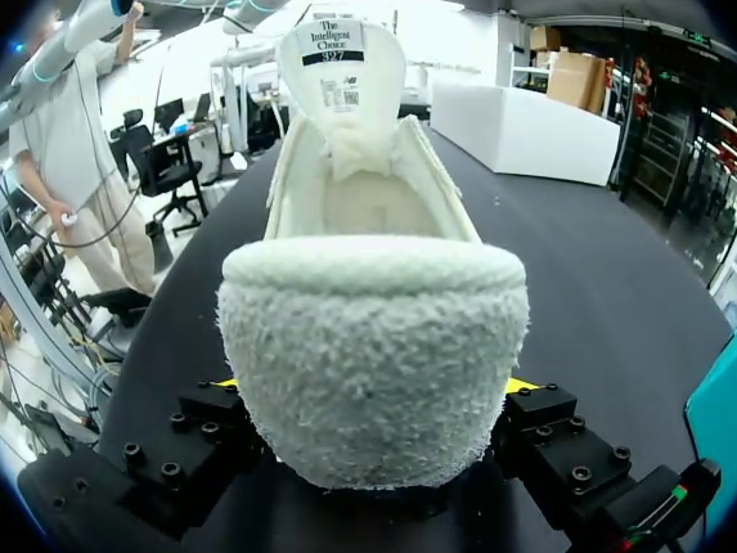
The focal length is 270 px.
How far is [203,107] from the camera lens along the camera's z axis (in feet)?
4.780

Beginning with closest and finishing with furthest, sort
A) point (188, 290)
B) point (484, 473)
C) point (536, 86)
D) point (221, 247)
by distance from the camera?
point (484, 473) < point (188, 290) < point (221, 247) < point (536, 86)

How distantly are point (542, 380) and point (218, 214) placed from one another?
35.5 cm

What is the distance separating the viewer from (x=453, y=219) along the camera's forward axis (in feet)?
0.316

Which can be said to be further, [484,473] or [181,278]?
[181,278]

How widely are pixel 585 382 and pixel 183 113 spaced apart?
4.752 metres

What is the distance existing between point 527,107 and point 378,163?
13.94 inches

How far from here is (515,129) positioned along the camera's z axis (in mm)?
326

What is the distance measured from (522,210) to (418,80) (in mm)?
3861

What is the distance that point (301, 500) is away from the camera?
0.283 ft

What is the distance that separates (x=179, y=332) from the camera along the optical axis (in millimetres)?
158

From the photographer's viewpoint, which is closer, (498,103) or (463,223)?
(463,223)

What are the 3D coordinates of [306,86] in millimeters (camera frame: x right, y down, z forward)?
(-32, -95, 110)

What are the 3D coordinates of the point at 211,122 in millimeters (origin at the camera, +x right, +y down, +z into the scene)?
(-1218, -1169, 1590)

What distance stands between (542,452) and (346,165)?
13.5 centimetres

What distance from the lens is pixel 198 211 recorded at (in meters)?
1.874

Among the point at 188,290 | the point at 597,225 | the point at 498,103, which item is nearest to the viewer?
the point at 188,290

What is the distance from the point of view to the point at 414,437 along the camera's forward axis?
52mm

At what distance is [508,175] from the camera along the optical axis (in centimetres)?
37.5

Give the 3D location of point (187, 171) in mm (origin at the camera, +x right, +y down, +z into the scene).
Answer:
(-1409, -801, 1651)

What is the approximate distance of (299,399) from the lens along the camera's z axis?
5.0 centimetres

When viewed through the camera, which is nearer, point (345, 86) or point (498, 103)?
point (345, 86)

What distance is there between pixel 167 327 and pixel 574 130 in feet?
1.963
